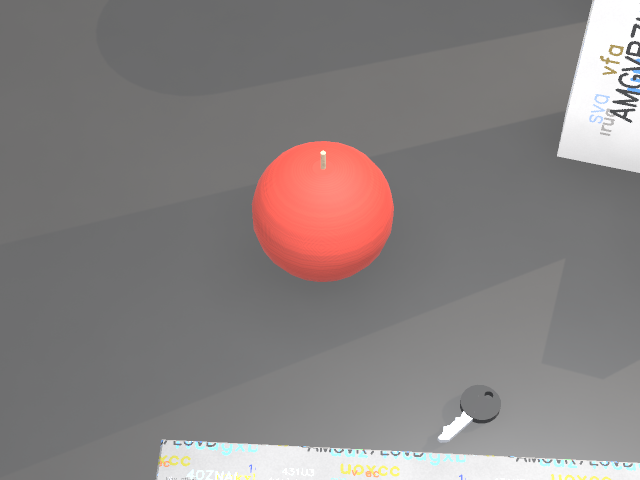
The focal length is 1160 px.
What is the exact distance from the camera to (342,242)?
0.533 m

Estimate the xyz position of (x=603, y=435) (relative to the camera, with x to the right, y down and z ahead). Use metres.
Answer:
(0.128, 0.088, 0.522)

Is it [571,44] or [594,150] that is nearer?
[594,150]

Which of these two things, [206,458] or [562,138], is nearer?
[206,458]

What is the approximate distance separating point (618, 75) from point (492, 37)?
12.9cm

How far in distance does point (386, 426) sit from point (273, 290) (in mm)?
93

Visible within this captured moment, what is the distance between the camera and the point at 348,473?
435 millimetres

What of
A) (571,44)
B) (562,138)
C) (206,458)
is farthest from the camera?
(571,44)

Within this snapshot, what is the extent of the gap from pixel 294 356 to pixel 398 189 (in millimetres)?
117

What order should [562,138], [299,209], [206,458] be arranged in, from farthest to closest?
[562,138] → [299,209] → [206,458]

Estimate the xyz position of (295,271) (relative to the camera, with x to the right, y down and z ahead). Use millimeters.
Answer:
(-12, 15, 549)

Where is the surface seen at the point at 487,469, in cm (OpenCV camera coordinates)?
(6.3, 8.6, 43.6)

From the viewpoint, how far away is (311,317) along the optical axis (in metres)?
0.562

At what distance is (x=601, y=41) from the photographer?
560mm

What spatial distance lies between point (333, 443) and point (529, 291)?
129mm

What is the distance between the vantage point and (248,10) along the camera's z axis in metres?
0.701

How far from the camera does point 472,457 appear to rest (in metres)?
0.439

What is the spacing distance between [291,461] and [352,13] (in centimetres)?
34.4

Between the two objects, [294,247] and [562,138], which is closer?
[294,247]

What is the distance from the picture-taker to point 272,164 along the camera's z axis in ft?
1.813

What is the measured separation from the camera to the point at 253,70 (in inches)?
26.33

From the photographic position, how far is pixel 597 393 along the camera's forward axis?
53.6 cm

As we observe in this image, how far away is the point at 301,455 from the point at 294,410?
0.090m
